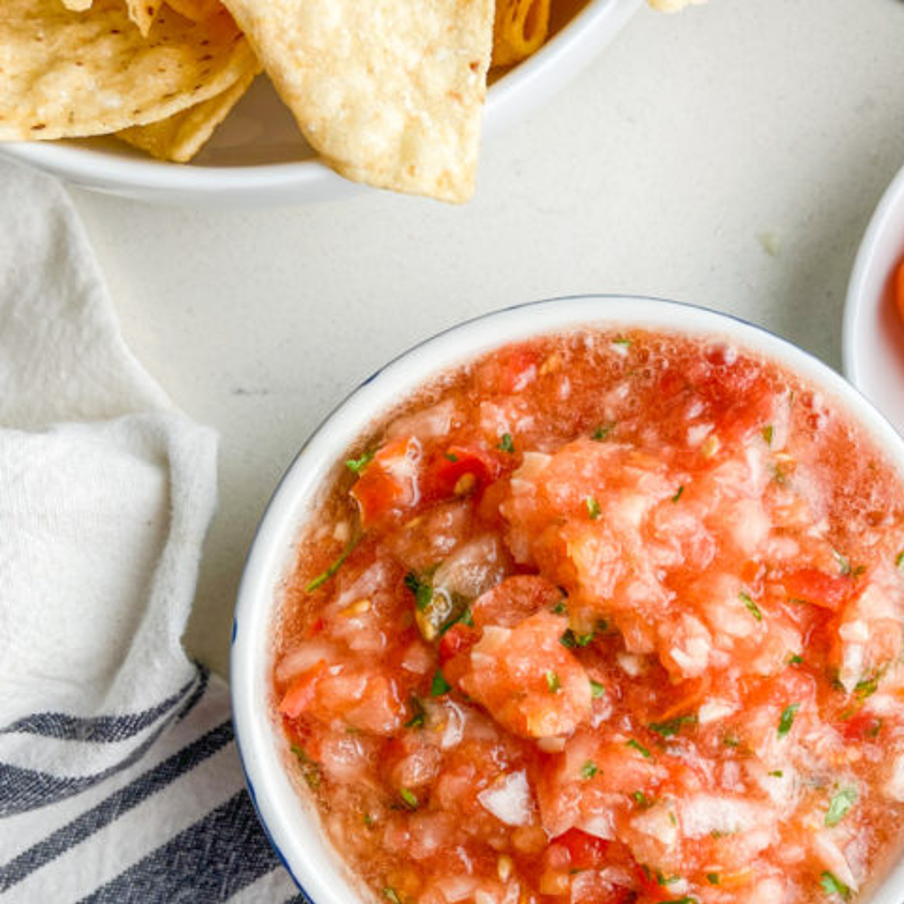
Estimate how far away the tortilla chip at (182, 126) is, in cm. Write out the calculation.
Opposite edges: (114, 139), (255, 77)
Actual span ≈ 2.5 cm
Span in pixels = √((255 − 114)² + (139 − 77)²) = 154 px
Focal length ≈ 2720 px
Depth = focal length × actual span / span in pixels = 2720 × 2.5 / 154 = 44.2 cm
